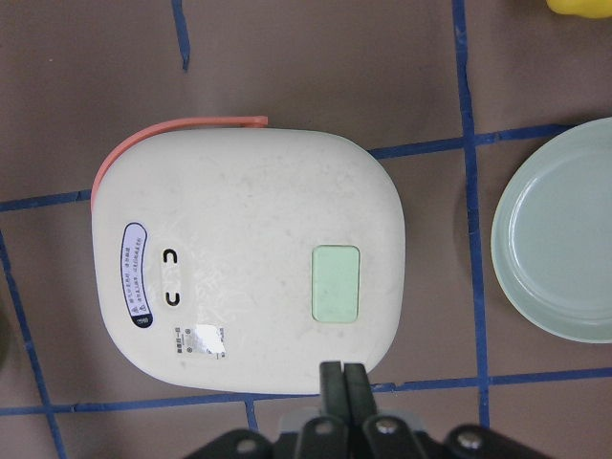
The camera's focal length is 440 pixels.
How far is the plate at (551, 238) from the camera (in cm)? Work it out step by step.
Actual span ≈ 17.5 cm
Edges: (551, 141), (551, 332)
Span in the image = 332 - 141 = 191 px
Depth = focal length * actual span / span in the image = 440 * 17.5 / 191 = 40.3 cm
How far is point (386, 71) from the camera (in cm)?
39.1
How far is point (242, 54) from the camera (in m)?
0.40
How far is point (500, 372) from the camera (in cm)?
44.5
